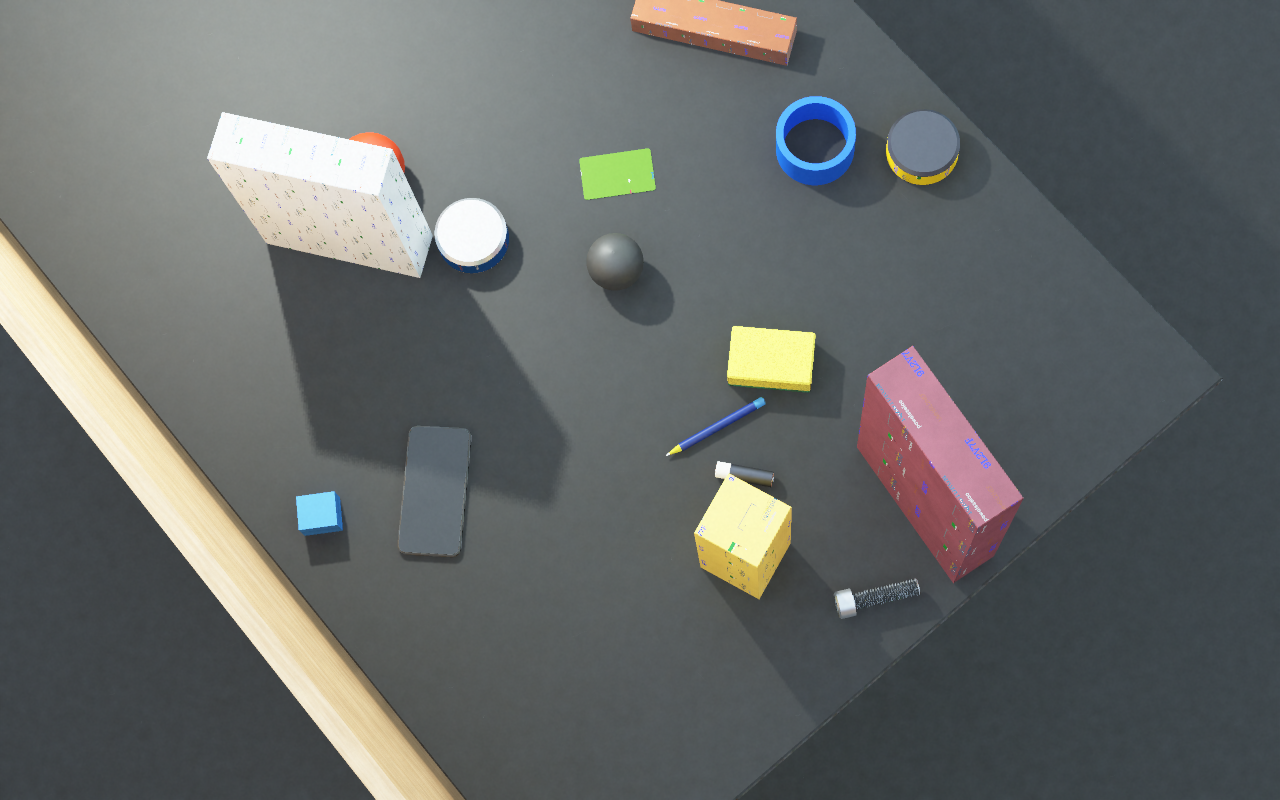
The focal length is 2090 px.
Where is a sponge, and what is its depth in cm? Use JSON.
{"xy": [771, 359], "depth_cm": 239.0}
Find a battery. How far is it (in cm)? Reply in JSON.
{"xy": [745, 474], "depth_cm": 237.5}
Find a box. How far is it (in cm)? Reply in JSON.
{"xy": [322, 194], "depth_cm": 226.4}
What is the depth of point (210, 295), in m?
2.493
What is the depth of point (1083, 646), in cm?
318.7
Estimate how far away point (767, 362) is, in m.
2.390
